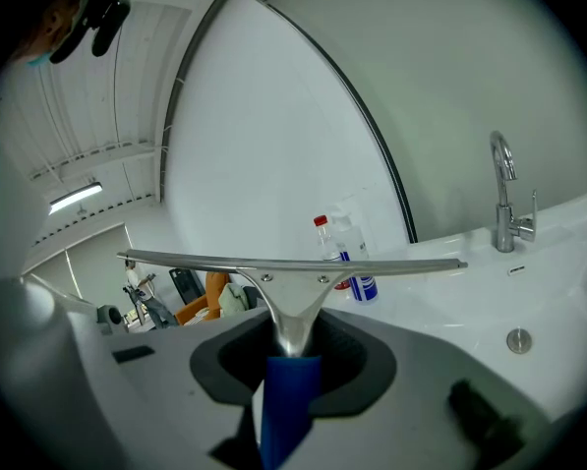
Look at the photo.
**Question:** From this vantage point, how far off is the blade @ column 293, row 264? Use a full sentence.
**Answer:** The blade @ column 293, row 264 lies at roughly 116 mm from the camera.

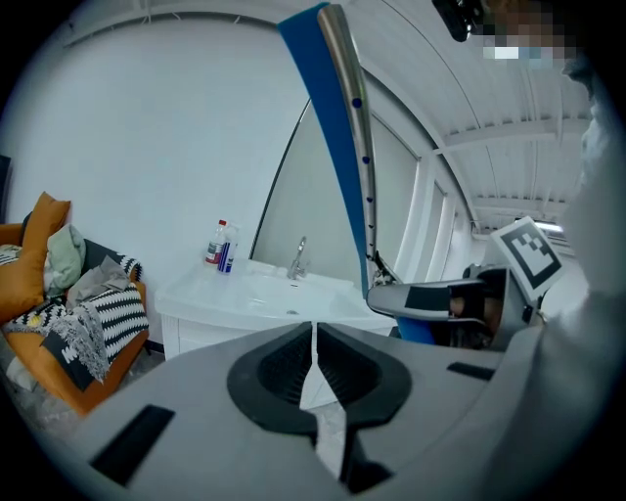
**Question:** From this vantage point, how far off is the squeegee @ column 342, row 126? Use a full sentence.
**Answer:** The squeegee @ column 342, row 126 lies at roughly 55 mm from the camera.

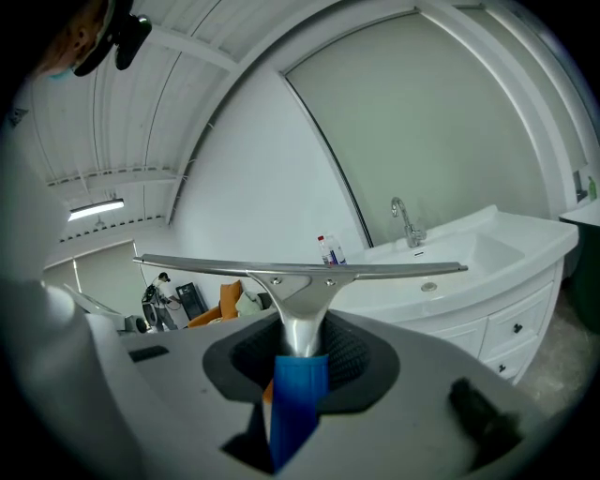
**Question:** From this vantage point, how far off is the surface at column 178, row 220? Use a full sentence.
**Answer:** The surface at column 178, row 220 lies at roughly 2594 mm from the camera.

